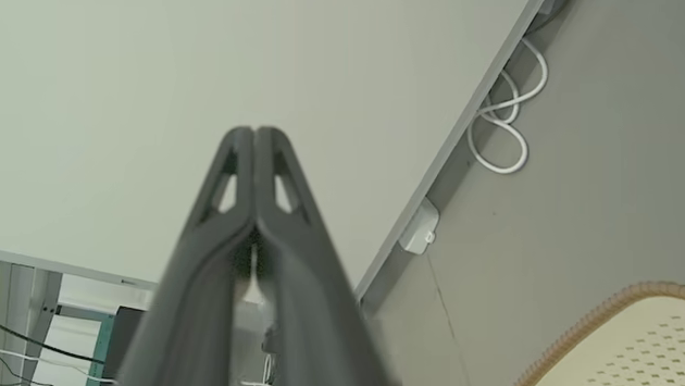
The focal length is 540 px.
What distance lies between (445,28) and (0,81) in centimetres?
63.9

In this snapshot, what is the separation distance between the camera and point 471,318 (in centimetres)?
87.8

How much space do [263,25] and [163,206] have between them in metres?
0.36

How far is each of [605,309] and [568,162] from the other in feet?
1.08

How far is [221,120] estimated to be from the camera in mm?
780

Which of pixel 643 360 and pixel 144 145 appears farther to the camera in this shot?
pixel 144 145

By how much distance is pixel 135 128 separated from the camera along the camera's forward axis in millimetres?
768

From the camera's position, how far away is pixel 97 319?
198.9cm

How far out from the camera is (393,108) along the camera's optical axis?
2.701 feet

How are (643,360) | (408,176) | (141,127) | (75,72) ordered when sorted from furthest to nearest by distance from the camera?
(408,176) > (141,127) > (75,72) > (643,360)

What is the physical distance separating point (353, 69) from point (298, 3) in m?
0.13

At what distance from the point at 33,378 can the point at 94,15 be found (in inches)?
45.17

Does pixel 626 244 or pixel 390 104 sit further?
pixel 390 104

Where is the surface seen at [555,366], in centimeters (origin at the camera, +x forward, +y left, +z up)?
(51.3, -18.1, -14.8)

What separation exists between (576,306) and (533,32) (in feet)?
1.37

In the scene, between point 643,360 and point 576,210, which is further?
point 576,210

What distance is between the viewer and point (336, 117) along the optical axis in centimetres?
81.7

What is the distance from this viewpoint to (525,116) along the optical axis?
84.2 centimetres

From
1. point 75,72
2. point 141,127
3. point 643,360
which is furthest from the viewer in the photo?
point 141,127

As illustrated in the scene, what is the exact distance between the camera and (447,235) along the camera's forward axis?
0.98 meters

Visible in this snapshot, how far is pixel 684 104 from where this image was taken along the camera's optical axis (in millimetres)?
613

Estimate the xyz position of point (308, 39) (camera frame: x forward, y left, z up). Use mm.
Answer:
(725, 47, 214)

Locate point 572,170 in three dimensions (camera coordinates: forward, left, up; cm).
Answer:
(74.5, -29.7, 3.3)
